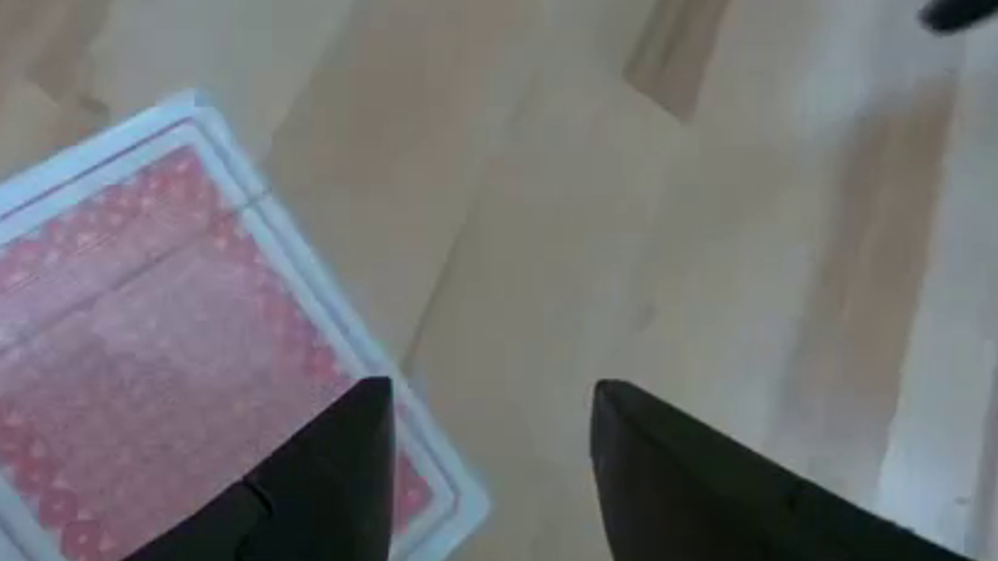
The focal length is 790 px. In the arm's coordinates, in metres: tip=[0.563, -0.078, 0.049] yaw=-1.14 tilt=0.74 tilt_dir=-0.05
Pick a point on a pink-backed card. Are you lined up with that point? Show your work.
Pink-backed card: pixel (95, 333)
Going straight down, the gripper lands at: (381, 446)
Gap right in the image ≈ -0.055 m
Gap up in the image ≈ 0.017 m
Image right, in the arm's axes = (cos(yaw), sin(yaw)) = (cos(-1.14), sin(-1.14)) = (0.418, -0.909)
Image up, in the arm's axes = (-sin(yaw), cos(yaw)) = (0.909, 0.418)
Move = gap right * image right + gap up * image up = -0.055 * (0.418, -0.909) + 0.017 * (0.909, 0.418) = (-0.008, 0.057) m
New position = tip + move = (0.563, -0.078) + (-0.008, 0.057) = (0.555, -0.021) m
Length of the move = sqrt((-0.008)^2 + 0.057^2) = 0.058 m
Lined up (within 0.02 m)? 0.058 >= 0.02, so no
